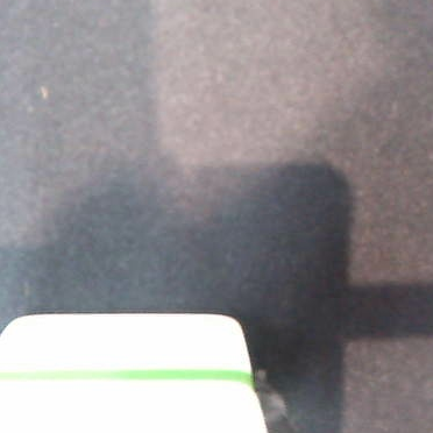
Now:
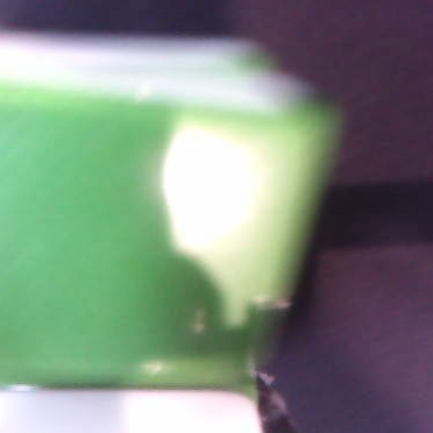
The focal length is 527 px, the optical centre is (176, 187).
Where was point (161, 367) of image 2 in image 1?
out of view
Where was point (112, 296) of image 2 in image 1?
out of view
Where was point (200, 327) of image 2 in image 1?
out of view
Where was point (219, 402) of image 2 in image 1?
out of view
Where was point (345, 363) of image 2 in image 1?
out of view
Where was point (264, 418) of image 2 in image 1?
on the gripper
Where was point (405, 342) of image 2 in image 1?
out of view
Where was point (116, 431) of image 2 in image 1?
out of view
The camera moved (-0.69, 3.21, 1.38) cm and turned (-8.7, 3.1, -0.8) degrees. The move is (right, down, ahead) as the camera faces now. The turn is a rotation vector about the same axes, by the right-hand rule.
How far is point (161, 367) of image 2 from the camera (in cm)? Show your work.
In image 1: out of view, so can't triangulate
Estimated depth ~ 6.3 cm
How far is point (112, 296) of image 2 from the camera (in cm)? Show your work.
In image 1: out of view, so can't triangulate
Estimated depth ~ 5.8 cm
